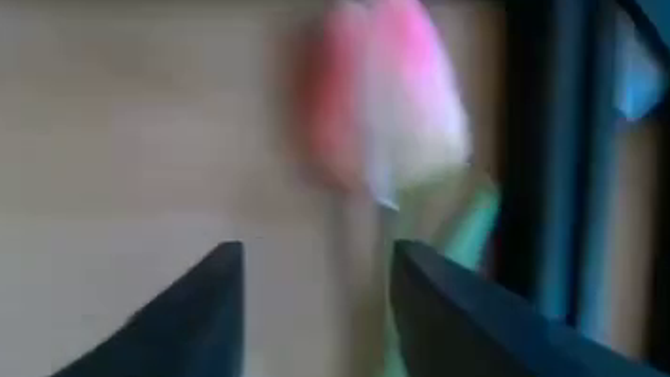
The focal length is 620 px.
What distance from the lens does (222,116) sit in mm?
142

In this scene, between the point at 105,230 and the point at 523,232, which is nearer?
the point at 105,230

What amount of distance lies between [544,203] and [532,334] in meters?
0.09

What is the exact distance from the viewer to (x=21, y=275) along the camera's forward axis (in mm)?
132

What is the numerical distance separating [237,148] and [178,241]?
0.085 feet

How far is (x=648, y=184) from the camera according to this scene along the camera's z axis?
0.18m

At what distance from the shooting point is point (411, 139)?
14.4cm

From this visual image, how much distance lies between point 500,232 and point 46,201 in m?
0.11

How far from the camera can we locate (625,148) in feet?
0.56

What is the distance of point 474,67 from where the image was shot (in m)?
0.16

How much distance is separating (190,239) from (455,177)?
2.62 inches

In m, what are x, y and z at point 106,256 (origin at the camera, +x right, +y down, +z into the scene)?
(-0.053, 0.016, 0.138)

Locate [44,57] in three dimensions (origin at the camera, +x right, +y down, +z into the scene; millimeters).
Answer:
(-63, -28, 126)

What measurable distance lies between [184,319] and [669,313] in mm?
159

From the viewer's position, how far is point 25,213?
13.0 centimetres

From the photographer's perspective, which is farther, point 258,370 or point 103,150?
point 258,370

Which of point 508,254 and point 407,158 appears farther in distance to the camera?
point 508,254

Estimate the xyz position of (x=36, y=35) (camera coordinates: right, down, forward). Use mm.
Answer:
(-64, -33, 125)

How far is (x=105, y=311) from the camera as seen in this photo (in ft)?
0.46

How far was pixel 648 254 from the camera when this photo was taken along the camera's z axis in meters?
0.18
